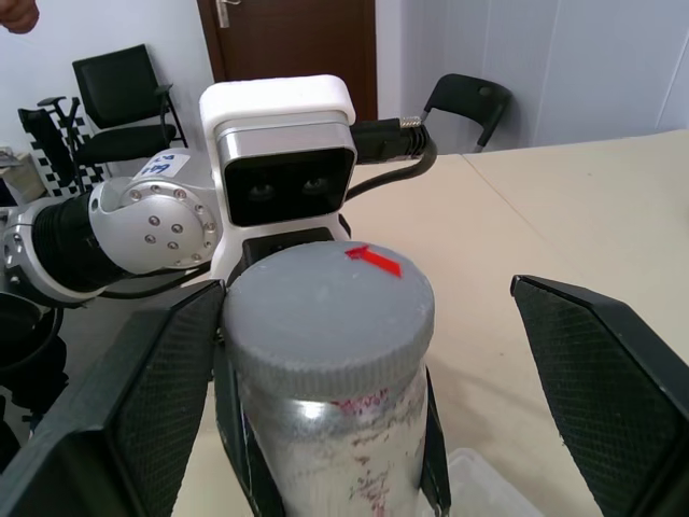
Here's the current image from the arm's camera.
<question>depth of the lid at (328, 312)</question>
<answer>90 mm</answer>
<question>Find which of the point at (178, 212) and the point at (283, 435) lies farther from the camera.</question>
<answer>The point at (178, 212)</answer>
<question>What is the distance between the camera and the point at (557, 289)?</question>
<answer>85 mm</answer>
<question>90 mm — is the point at (253, 224) closer than that to the camera? True or false?</question>
<answer>False</answer>
<question>the depth at the point at (182, 346)?</question>
<answer>75 mm</answer>
<question>Depth reading at the point at (293, 498)?</question>
<answer>100 mm</answer>
<question>Determine whether the point at (396, 448) is positioned at a distance of less than 210 mm from the camera. True or false?</question>
<answer>True</answer>
